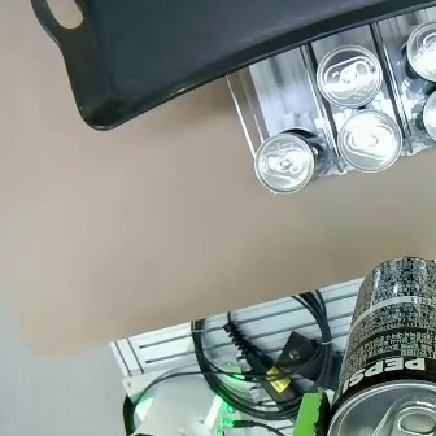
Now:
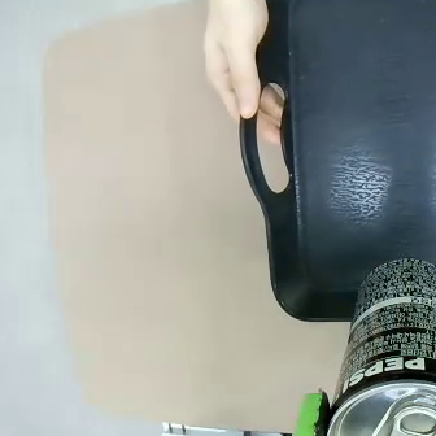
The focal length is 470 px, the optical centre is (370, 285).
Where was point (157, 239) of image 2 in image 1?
[48, 145]
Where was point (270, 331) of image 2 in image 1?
[163, 197]
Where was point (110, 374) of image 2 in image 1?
[40, 308]
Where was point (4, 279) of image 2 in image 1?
out of view
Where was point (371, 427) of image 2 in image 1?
moved
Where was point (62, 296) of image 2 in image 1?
out of view
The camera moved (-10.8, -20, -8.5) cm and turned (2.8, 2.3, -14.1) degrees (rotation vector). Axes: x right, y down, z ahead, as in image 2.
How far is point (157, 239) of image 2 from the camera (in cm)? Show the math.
In image 1: (48, 145)
Lens distortion: too large to triangulate
Estimated depth ≈ 57.7 cm
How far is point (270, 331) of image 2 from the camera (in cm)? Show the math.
In image 1: (163, 197)
Lens distortion: too large to triangulate
Estimated depth ≈ 60.3 cm
